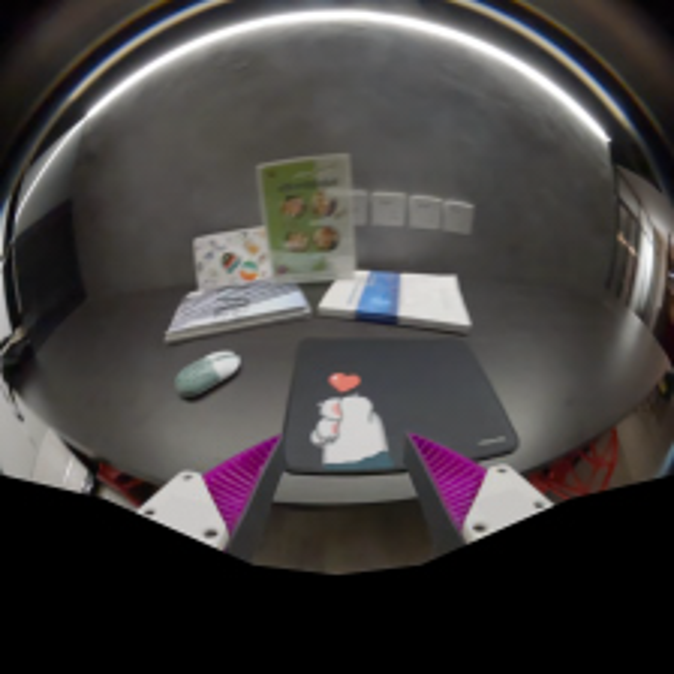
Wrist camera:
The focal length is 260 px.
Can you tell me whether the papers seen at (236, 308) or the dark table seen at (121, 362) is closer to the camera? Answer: dark table
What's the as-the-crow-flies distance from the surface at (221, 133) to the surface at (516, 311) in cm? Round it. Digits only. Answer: 90
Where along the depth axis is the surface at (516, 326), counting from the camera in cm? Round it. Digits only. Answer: 49
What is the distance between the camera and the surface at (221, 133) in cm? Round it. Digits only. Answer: 49
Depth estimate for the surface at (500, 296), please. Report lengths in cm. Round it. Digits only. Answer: 63
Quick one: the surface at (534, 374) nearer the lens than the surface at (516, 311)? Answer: Yes.
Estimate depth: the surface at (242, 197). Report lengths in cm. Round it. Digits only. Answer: 59
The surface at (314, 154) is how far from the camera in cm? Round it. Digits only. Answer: 54
